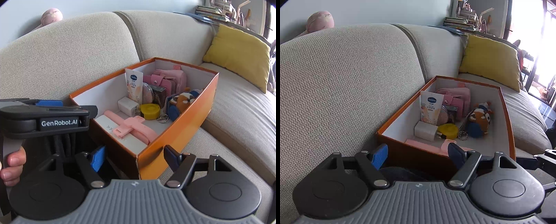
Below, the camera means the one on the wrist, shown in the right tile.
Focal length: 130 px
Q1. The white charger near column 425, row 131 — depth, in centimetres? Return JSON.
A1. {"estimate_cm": 30.9}

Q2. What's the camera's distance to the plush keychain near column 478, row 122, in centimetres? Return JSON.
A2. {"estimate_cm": 30.8}

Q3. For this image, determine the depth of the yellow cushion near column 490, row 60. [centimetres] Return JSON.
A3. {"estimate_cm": 71.3}

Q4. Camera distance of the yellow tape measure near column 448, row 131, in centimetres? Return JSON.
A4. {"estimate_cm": 31.9}

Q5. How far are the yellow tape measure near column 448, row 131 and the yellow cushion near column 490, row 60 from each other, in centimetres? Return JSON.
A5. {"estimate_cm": 68.7}

